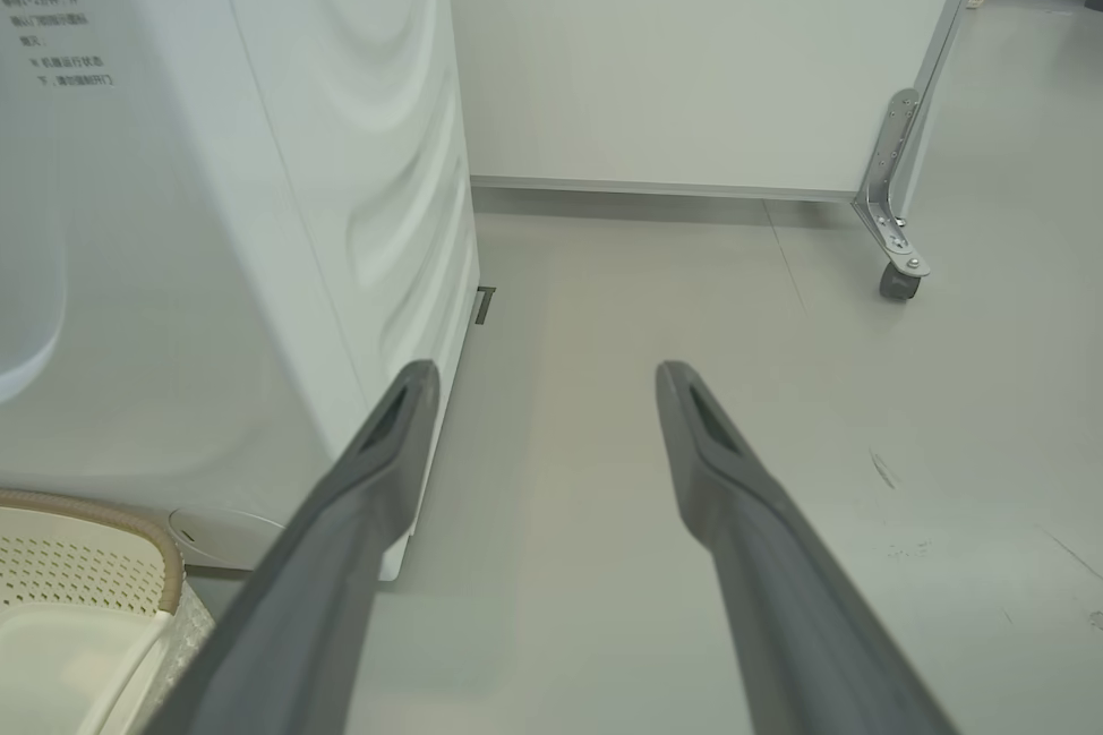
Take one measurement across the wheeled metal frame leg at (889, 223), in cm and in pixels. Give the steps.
Real size ≈ 24.7 cm
Edges: (885, 118), (893, 298)
Size in the image = √((893 - 885)² + (298 - 118)²) = 180 px
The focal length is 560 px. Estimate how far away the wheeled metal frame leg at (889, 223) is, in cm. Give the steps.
Distance = focal length × real size / size in the image = 560 × 24.7 / 180 = 76.8 cm
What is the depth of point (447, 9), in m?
0.558
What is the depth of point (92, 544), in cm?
39.2
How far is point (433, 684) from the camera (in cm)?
42.0
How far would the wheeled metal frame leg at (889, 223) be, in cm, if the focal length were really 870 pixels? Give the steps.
Distance = focal length × real size / size in the image = 870 × 24.7 / 180 = 119.4 cm
